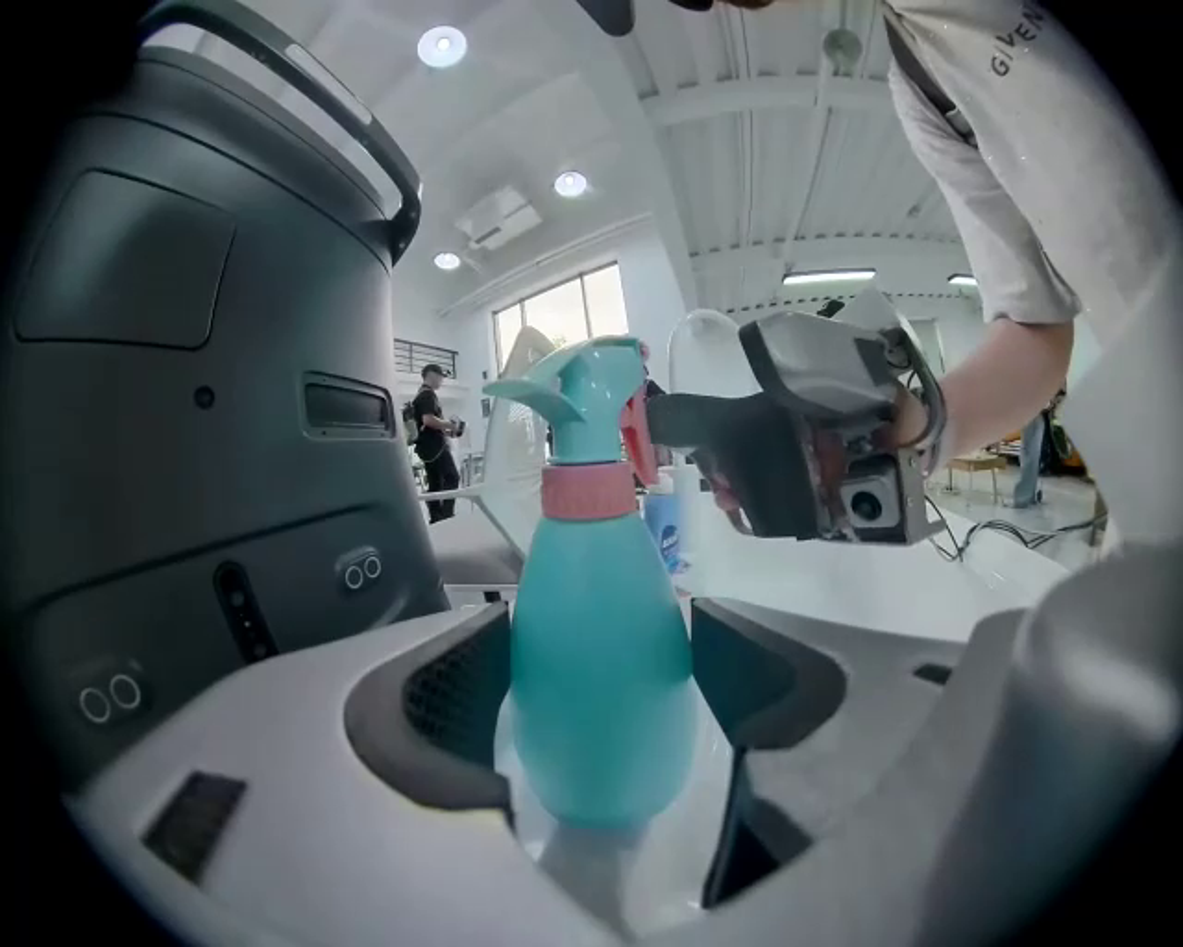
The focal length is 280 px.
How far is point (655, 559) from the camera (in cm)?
10.0
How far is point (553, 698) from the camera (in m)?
0.084
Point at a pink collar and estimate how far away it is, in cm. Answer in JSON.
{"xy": [588, 491], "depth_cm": 9.7}
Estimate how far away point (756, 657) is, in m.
0.066
